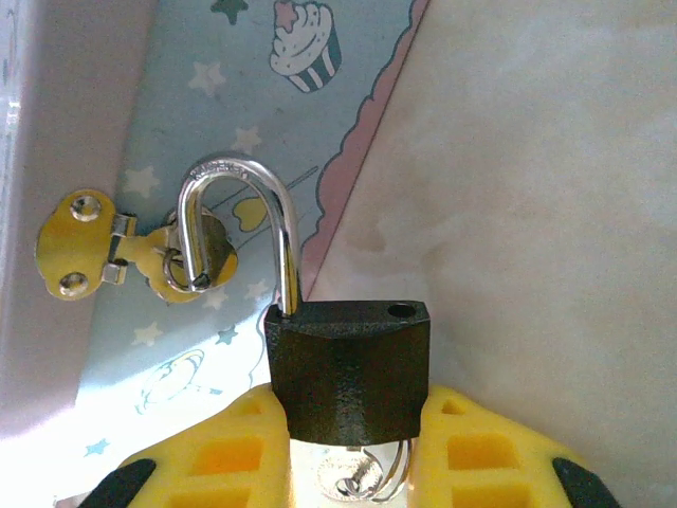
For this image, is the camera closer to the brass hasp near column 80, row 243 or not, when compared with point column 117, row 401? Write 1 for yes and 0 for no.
1
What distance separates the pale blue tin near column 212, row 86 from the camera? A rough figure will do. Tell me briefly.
Maybe 8 cm.
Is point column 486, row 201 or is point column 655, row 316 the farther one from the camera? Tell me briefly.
Probably point column 486, row 201.
